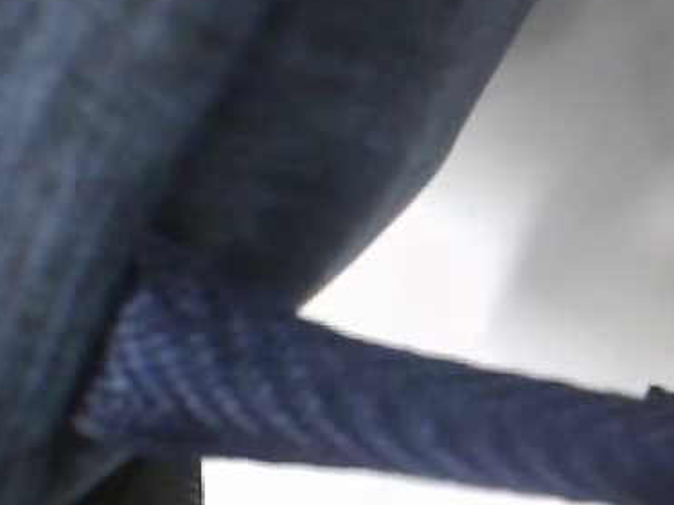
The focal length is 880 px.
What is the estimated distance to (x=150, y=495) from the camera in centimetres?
9.9

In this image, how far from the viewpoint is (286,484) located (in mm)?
238

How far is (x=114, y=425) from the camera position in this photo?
3.25 inches

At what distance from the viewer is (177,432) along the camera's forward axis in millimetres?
83

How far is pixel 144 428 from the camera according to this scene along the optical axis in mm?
83

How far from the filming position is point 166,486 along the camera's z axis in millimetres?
104

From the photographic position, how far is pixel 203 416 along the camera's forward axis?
0.081 metres
